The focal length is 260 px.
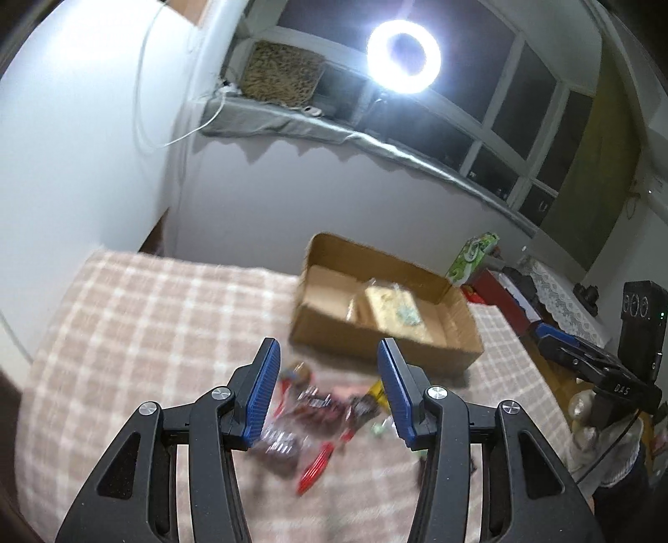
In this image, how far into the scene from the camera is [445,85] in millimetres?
1159

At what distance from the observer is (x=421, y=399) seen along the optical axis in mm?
74

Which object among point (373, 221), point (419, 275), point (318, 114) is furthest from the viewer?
point (318, 114)

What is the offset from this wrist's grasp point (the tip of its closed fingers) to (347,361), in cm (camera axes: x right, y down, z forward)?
(2.2, 6.5, 16.3)

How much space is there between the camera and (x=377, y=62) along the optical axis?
1.892 feet

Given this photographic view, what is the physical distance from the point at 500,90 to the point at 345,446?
214.9 cm

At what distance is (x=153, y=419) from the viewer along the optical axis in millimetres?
57

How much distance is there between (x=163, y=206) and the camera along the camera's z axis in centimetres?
58.9

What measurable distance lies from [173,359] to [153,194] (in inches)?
19.03

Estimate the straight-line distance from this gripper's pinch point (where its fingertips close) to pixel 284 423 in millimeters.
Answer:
124

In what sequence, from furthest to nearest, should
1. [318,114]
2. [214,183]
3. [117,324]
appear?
[318,114]
[214,183]
[117,324]

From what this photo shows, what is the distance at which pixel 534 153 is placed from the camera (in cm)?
147.9

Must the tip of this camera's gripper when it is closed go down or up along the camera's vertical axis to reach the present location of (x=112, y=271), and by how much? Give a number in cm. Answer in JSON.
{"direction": "up", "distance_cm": 4.2}

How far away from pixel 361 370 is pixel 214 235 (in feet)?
2.143

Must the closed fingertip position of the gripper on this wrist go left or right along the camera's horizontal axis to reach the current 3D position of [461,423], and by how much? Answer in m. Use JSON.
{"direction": "right", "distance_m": 0.039}

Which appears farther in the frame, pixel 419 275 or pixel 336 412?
pixel 419 275

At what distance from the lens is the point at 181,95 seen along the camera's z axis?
43.7 cm

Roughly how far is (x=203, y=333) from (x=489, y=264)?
107.7cm

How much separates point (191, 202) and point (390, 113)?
48.22 inches

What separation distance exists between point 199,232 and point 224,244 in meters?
0.093

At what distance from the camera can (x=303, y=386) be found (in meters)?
0.225

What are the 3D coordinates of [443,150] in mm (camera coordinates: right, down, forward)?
(770, -860, 1461)

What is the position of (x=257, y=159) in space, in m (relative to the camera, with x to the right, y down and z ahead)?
(-0.195, -0.323, 0.631)

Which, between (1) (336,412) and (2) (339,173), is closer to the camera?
(1) (336,412)

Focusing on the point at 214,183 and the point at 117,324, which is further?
the point at 214,183

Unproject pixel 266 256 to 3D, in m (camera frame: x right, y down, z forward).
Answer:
(-0.208, -0.070, 0.835)

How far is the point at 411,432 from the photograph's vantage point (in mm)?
65
